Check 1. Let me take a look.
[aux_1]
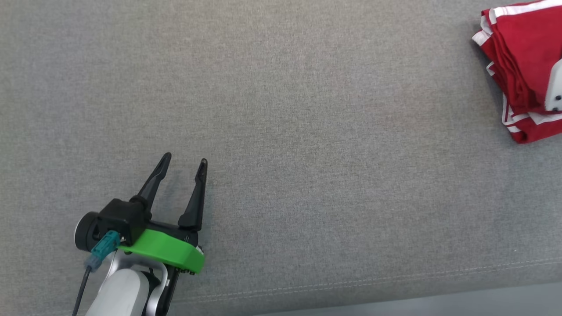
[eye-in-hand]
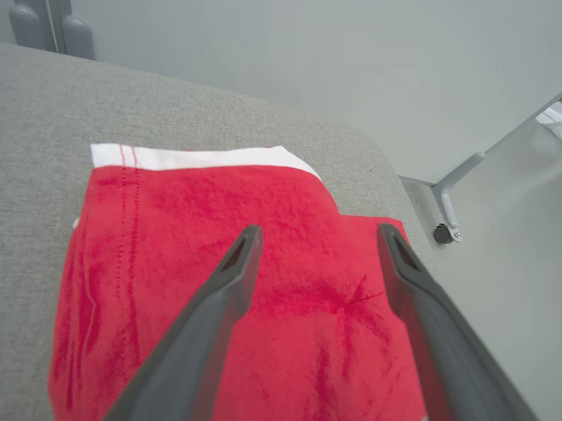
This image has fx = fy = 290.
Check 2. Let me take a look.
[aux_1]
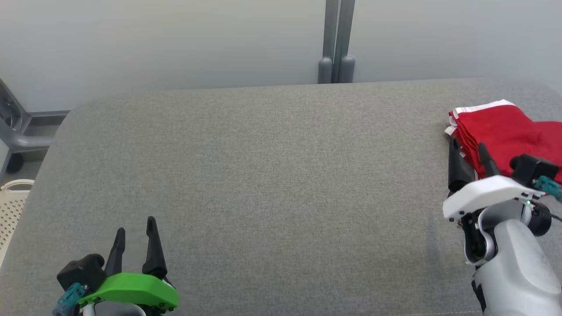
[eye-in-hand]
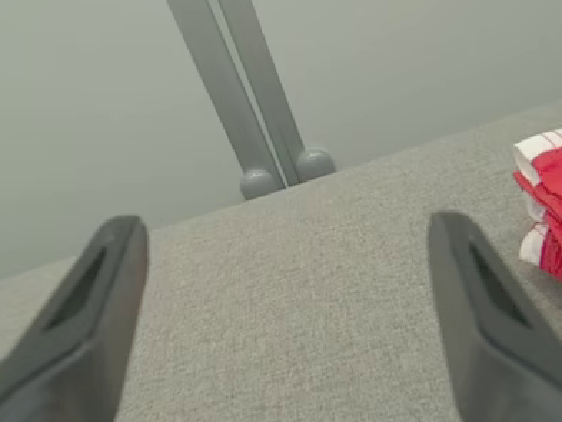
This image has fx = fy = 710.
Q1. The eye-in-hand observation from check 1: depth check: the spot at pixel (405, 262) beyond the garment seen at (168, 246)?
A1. no

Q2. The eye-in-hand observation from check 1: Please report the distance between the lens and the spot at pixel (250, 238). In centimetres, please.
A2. I'd estimate 9.9 centimeters.

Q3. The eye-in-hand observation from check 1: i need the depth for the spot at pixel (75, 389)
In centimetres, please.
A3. Close to 10.1 centimeters.

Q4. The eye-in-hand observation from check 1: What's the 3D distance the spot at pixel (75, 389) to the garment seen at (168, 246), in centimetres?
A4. Approximately 5.8 centimeters.

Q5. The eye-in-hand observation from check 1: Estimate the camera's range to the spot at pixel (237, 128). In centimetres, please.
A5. About 27.6 centimeters.

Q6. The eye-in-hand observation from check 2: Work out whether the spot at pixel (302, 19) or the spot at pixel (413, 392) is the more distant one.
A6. The spot at pixel (302, 19) is more distant.

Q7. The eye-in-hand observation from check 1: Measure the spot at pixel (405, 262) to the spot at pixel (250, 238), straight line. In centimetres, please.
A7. I get 5.0 centimeters.

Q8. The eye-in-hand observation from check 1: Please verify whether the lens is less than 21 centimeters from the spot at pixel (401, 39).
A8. no

